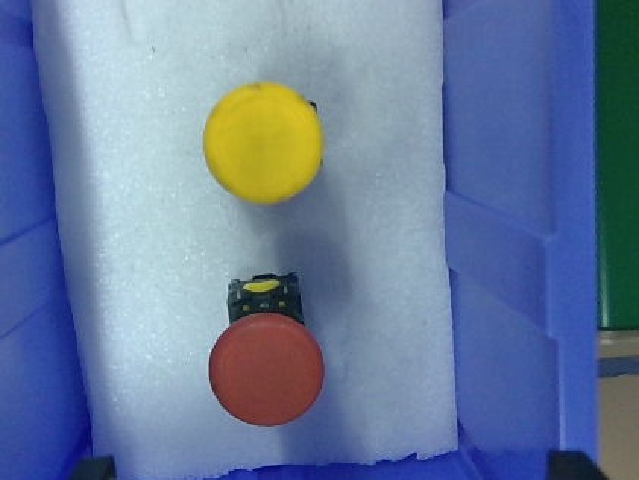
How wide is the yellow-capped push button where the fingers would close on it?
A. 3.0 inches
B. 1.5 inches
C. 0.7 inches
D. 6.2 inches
B
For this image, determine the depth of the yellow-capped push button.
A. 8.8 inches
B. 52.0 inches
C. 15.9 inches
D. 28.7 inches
A
